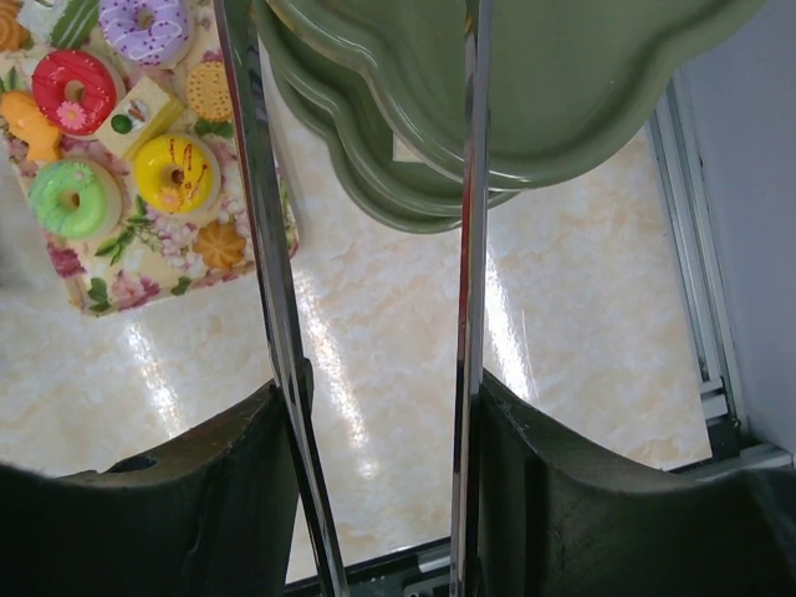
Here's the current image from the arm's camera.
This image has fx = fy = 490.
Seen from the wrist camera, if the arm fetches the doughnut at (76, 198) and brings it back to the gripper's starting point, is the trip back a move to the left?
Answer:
no
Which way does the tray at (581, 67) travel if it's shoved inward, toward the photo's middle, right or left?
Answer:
left
